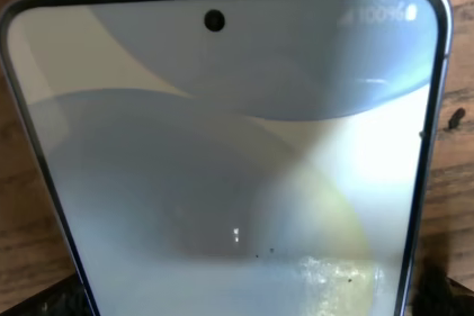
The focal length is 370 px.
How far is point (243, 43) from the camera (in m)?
0.065
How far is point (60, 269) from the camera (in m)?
0.093
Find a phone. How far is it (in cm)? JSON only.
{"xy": [227, 101], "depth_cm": 7.0}
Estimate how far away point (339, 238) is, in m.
0.084
